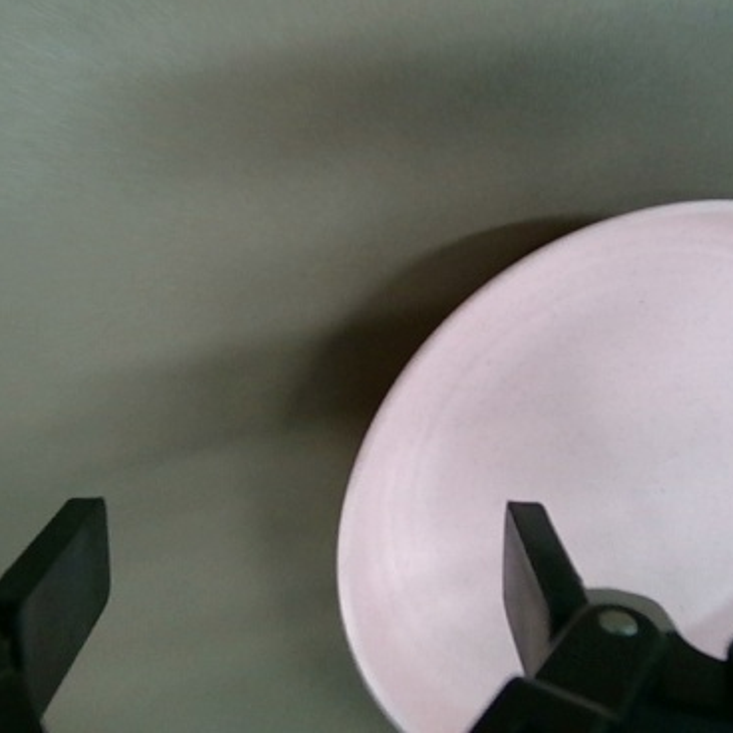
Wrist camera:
Must the jaws be moved left so they line up with the pale pink plate @ (x=664, y=443)?
A: No B: Yes
A
How far away along the pointing direction is the pale pink plate @ (x=664, y=443) from the gripper fingertips?
A: 0.082 m B: 0.058 m C: 0.029 m D: 0.041 m
A
